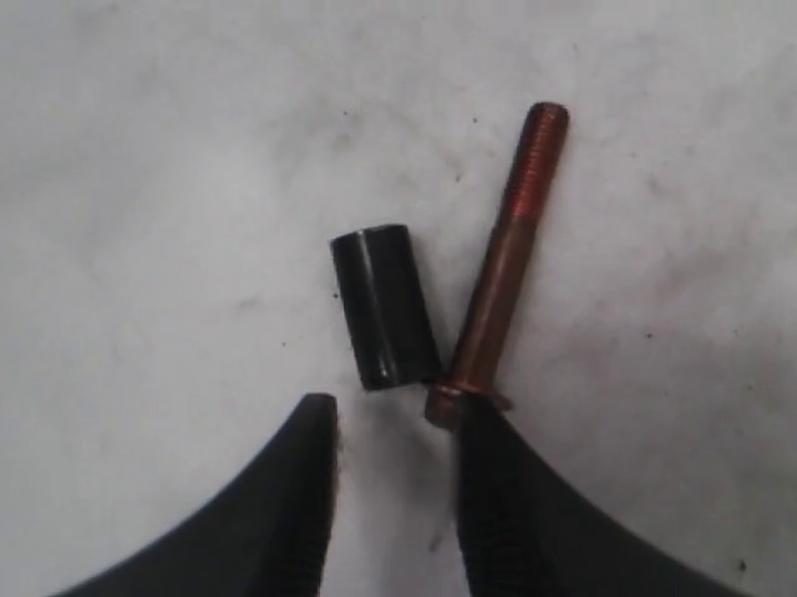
### Find the true width of the loose sleeve. [cm]
1.7 cm

### From end to end, how long is the loose sleeve in cm?
3.3 cm

### Which of the bolt and the bench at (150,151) is at the front, depth-wise?
The bolt

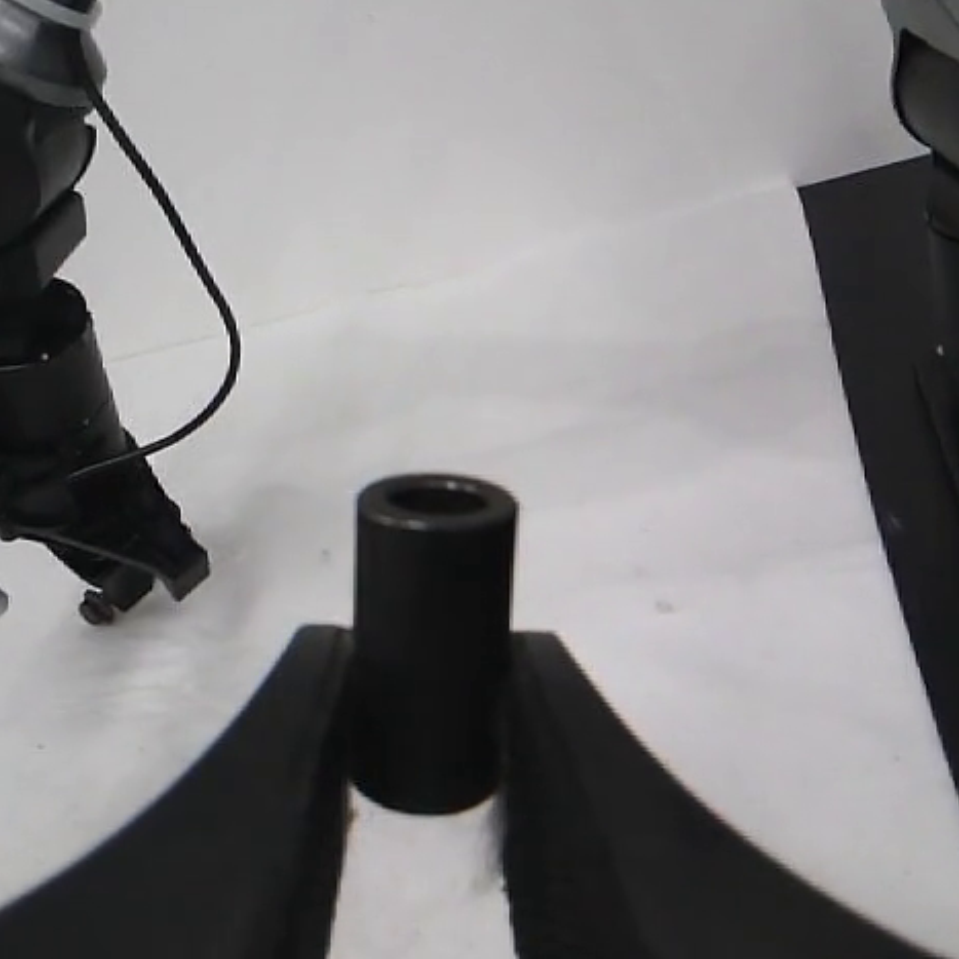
### Find the true width of the black sleeve. [cm]
1.8 cm

### From end to end, how long is the black sleeve in cm?
3.6 cm

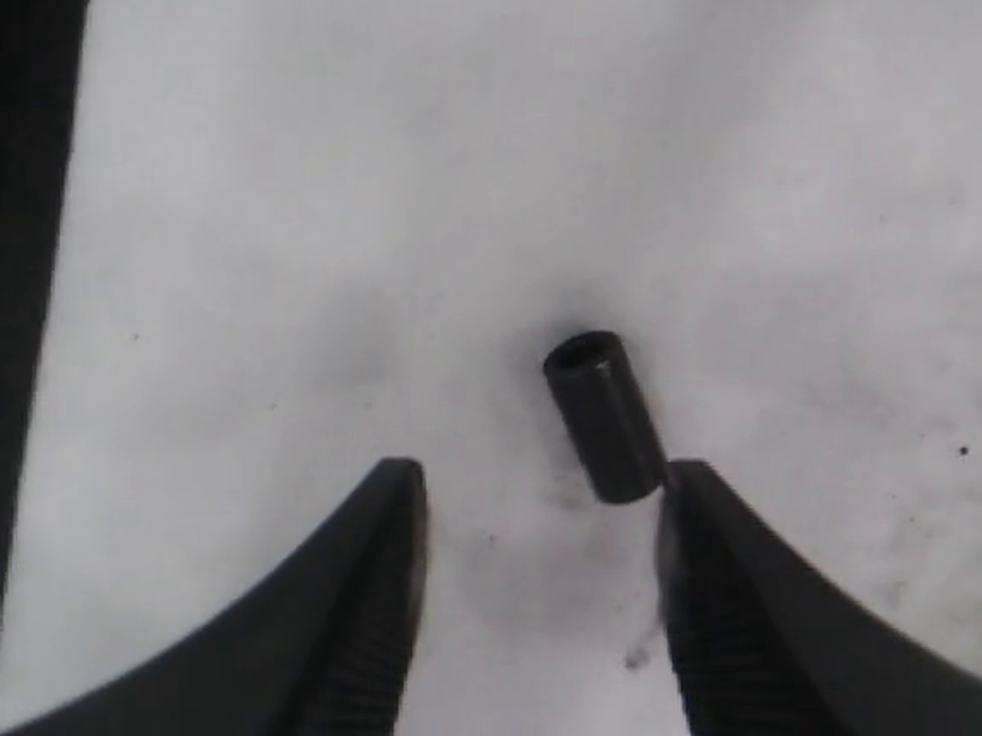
### Find the true width of the short black sleeve. [cm]
1.7 cm

### From end to end, how long is the short black sleeve in cm?
3.6 cm

